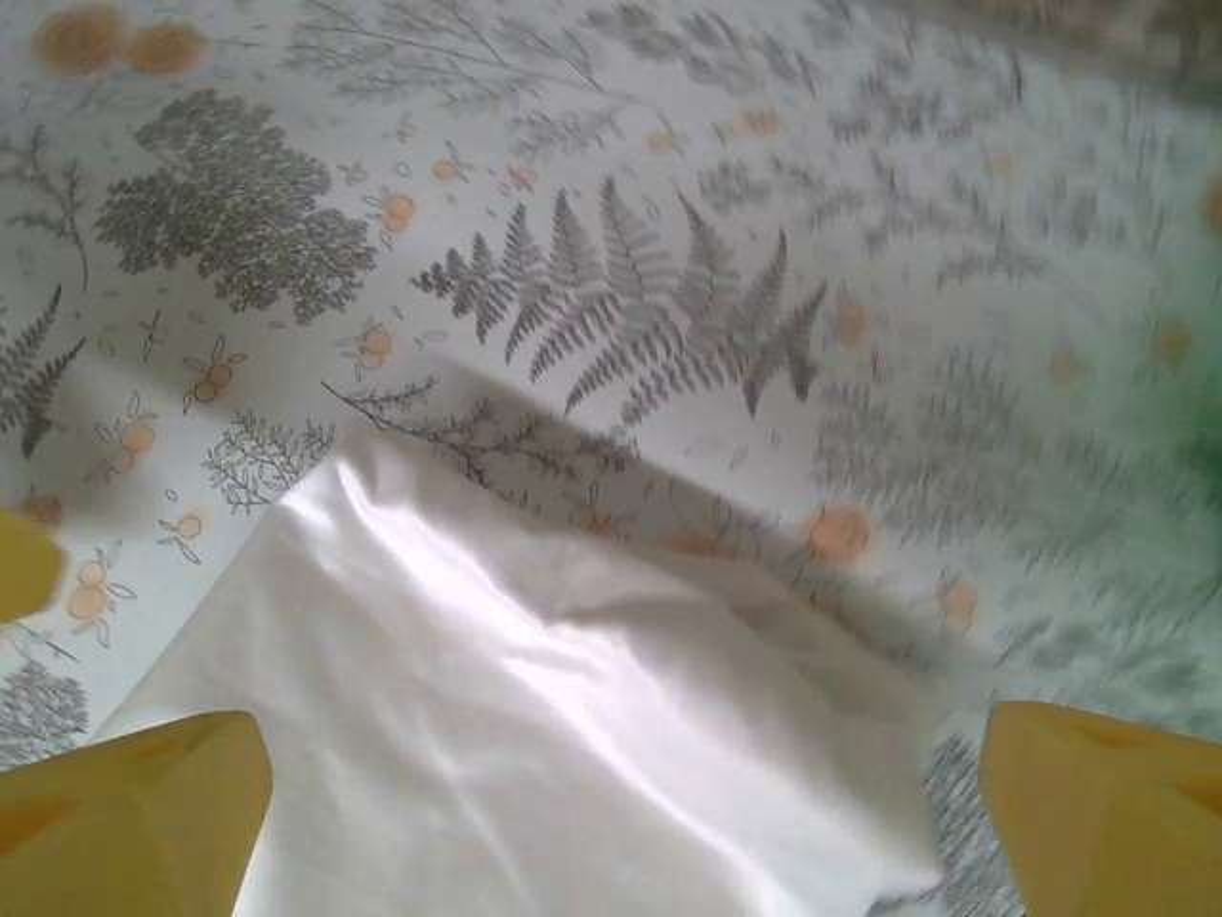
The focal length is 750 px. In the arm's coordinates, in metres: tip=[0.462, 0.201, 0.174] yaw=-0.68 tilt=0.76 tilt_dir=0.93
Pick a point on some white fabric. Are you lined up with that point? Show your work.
White fabric: pixel (524, 717)
Where the gripper would land if lowered vertically: (635, 724)
Offset right in the picture ≈ -0.031 m
Offset up in the picture ≈ 0.002 m
Picture right, in the arm's axes = (cos(yaw), sin(yaw)) = (cos(-0.68), sin(-0.68)) = (0.778, -0.629)
Picture up, in the arm's axes = (-sin(yaw), cos(yaw)) = (0.629, 0.778)
Move = offset right × picture right + offset up × picture up = -0.031 × (0.778, -0.629) + 0.002 × (0.629, 0.778) = (-0.023, 0.021) m
Goal = tip + move = (0.462, 0.201) + (-0.023, 0.021) = (0.439, 0.222) m
Distance to move = √((-0.023)² + 0.021²) = 0.031 m
Lined up (within 0.02 m)? 0.031 ≥ 0.02, so no
